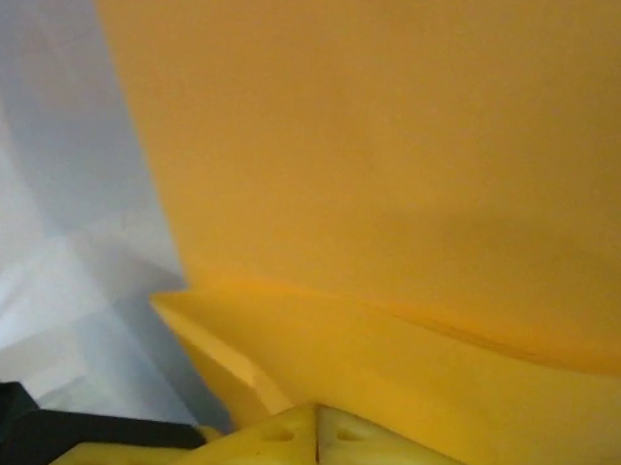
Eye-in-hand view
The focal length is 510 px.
Q1. Which is the more distant of the spot at pixel x=183, y=233 and the spot at pixel x=430, y=381?
A1. spot at pixel x=183, y=233

Q2. Is the spot at pixel x=398, y=172 nearer to the point the photo was taken from than the spot at pixel x=293, y=306?
A2. Yes.

Q3. depth of the spot at pixel x=49, y=164
[millimetres] Just the number.
A3. 156

Q4. If I'm looking through this camera, how far away is the spot at pixel x=3, y=92 (millimetres)? Just the number.
A4. 166

Q5. Please estimate how far the spot at pixel x=398, y=172 lies from the spot at pixel x=22, y=233. [millimetres] Just the number.
A5. 204

Q6. How far does the spot at pixel x=22, y=233 lie from the point of view of this shot (millimetres)? Just the number.
A6. 215

